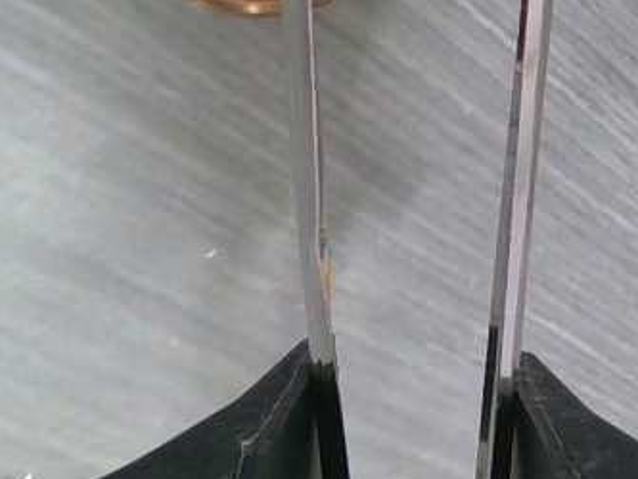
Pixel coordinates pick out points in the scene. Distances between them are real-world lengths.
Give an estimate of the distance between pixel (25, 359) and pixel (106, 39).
From pixel (25, 359) to pixel (106, 39) it is 7.7 centimeters.
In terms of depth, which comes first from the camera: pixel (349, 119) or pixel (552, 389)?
Between pixel (349, 119) and pixel (552, 389), the one more in the foreground is pixel (552, 389).
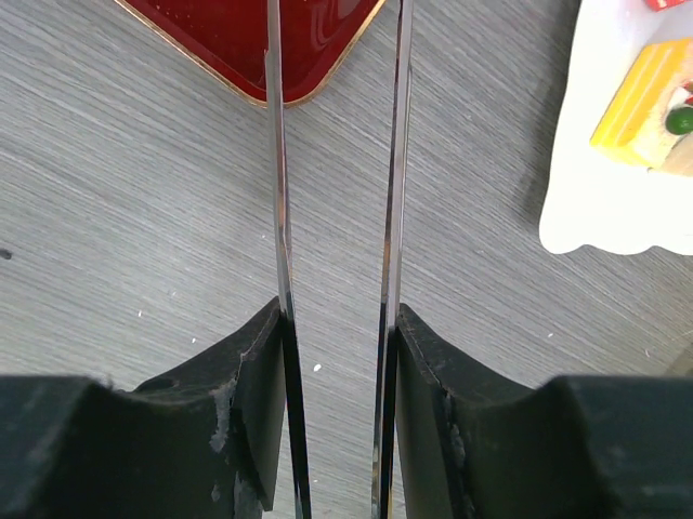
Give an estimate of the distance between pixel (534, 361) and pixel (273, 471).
From pixel (534, 361) to pixel (273, 471) it is 26.4 centimeters.
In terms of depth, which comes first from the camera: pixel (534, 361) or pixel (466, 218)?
Between pixel (534, 361) and pixel (466, 218), the one more in the foreground is pixel (466, 218).
